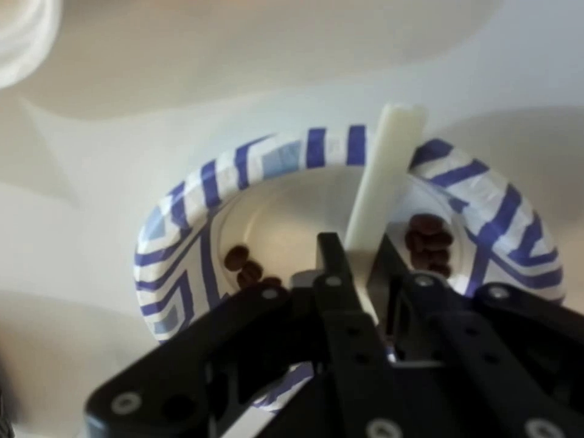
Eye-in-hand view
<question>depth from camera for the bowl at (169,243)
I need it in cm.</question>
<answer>14.6 centimeters.</answer>
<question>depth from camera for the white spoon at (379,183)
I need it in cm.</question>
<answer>13.3 centimeters.</answer>
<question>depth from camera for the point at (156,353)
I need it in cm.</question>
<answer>9.5 centimeters.</answer>
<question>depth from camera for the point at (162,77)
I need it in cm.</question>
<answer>14.7 centimeters.</answer>
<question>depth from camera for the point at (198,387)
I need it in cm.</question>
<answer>8.7 centimeters.</answer>
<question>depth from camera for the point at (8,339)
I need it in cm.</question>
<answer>26.5 centimeters.</answer>
